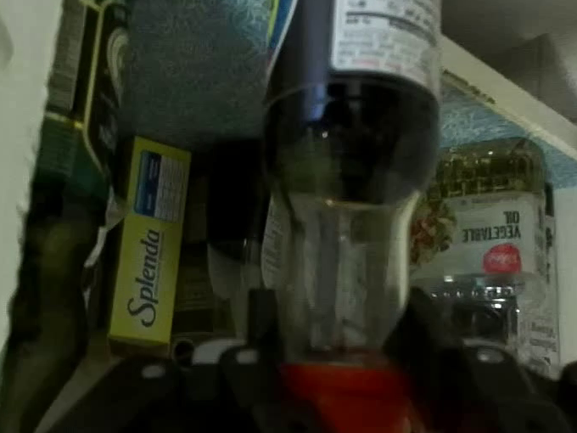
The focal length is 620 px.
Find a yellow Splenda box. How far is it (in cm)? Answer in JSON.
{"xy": [150, 238], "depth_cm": 44.5}
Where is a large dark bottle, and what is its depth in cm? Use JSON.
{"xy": [354, 77], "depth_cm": 14.5}
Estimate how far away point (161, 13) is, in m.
0.304
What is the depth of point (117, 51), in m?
0.244
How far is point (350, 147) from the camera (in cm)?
14.8
